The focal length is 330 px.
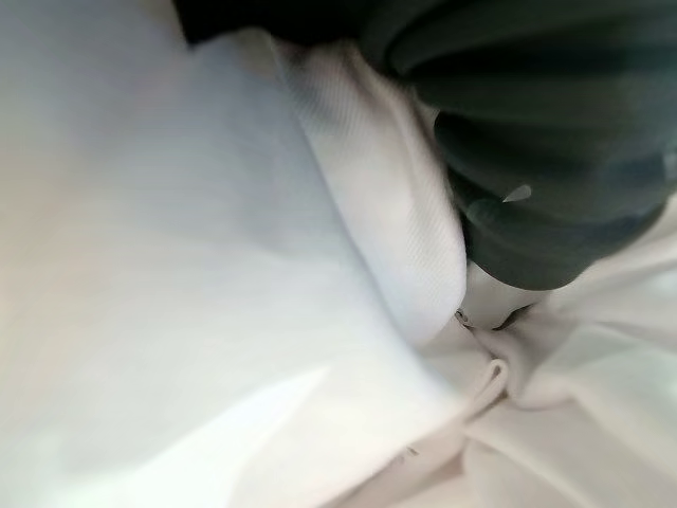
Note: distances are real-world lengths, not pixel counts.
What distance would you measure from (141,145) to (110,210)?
0.57 inches

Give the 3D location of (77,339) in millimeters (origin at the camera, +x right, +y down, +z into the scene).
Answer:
(-55, 13, 68)

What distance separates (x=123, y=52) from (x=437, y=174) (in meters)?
0.068

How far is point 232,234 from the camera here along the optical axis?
0.072m

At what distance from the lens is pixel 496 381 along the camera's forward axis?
0.309ft

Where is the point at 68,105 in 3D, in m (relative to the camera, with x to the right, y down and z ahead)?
(-0.053, -0.032, 0.063)

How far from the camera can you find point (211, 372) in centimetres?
7.3

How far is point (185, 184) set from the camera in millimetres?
70

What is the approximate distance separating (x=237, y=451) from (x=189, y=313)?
0.034 m

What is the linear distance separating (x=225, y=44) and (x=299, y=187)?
3.4 cm

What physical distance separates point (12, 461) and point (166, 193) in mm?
60

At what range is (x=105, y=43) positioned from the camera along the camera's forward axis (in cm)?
6.4

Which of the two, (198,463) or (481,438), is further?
(481,438)

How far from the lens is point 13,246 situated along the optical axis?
0.063 m

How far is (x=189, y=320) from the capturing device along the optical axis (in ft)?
0.234

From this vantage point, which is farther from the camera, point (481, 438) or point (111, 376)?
point (481, 438)

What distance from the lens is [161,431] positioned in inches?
2.77

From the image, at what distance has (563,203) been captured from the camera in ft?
0.203

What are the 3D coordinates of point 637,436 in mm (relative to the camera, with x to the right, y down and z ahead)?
(73, 41, 83)

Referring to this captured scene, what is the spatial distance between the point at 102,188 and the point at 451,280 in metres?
0.077
